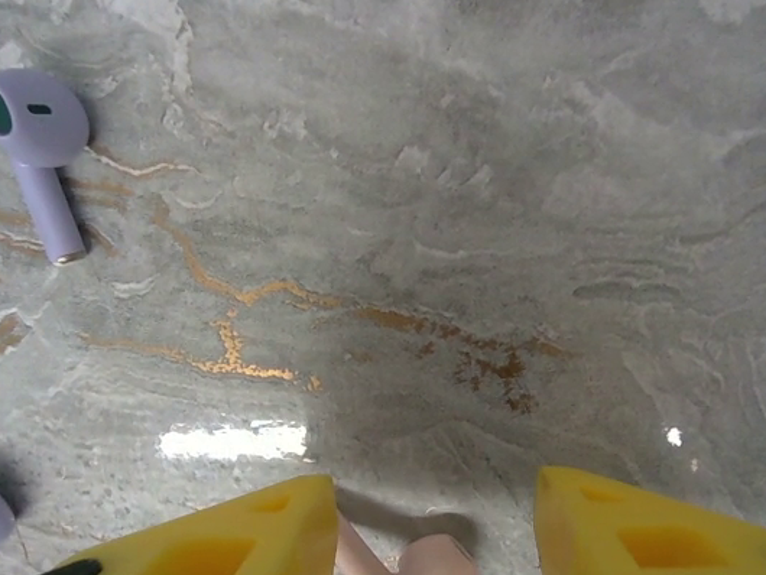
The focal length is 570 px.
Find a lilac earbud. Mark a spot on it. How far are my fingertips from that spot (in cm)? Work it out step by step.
Where the fingertips would meet: pixel (434, 497), depth ≈ 9.3 cm
Lilac earbud: pixel (32, 116), depth ≈ 8.7 cm
Forward = object depth − fingertip depth = 8.7 − 9.3 = -0.6 cm
Right of the fingertips ≈ -6.3 cm
Down from the fingertips ≈ -6.1 cm
Straight-line distance = √(forward² + right² + down²) = √((-0.6)² + (-6.3)² + (-6.1)²) = 8.8 cm
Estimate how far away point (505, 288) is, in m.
0.10
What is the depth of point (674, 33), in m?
0.09
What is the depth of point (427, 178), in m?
0.10
